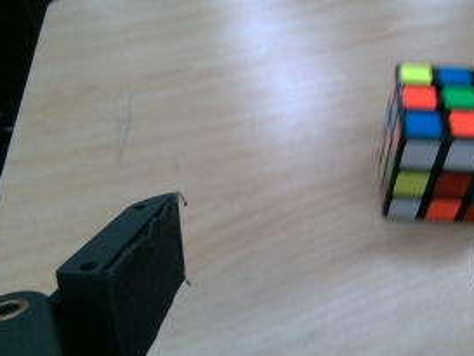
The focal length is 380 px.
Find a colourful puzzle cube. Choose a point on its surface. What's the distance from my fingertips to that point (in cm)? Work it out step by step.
Where the fingertips would meet: at (326, 214), depth ≈ 11.2 cm
Colourful puzzle cube: at (460, 139), depth ≈ 15.5 cm
Forward = object depth - fingertip depth = 15.5 - 11.2 = 4.3 cm
Right of the fingertips ≈ 5.9 cm
Down from the fingertips ≈ -3.0 cm
Distance = sqrt(forward^2 + right^2 + down^2) = sqrt(4.3^2 + 5.9^2 + (-3.0)^2) = 7.9 cm
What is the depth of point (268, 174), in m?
0.223
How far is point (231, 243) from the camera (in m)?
0.193
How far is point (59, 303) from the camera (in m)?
0.067
